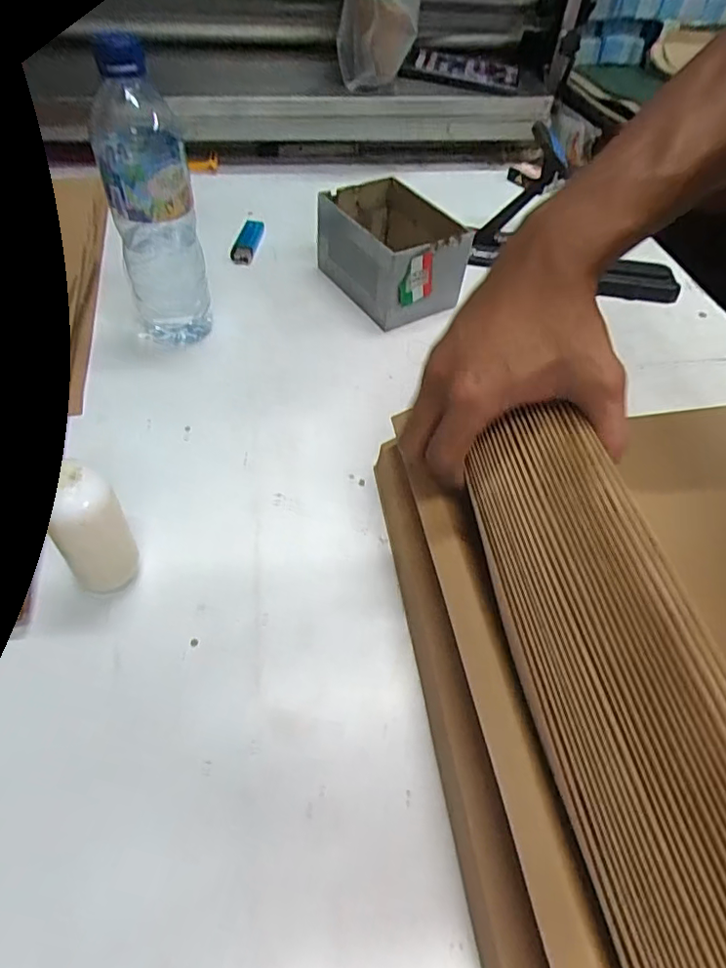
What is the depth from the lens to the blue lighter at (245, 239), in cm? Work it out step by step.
Edge pixels: (257, 219), (237, 265)
Real span parallel to the image plane ≈ 5.8 cm
Span in the image = sqrt((257 - 237)^2 + (265 - 219)^2) = 50 px
Focal length ≈ 550 px
Depth = focal length * real span / span in the image = 550 * 5.8 / 50 = 63.8 cm
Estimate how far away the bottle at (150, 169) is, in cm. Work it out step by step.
Edge pixels: (106, 32), (193, 343)
Real span parallel to the image plane ≈ 26.6 cm
Span in the image = sqrt((193 - 106)^2 + (343 - 32)^2) = 323 px
Depth = focal length * real span / span in the image = 550 * 26.6 / 323 = 45.3 cm
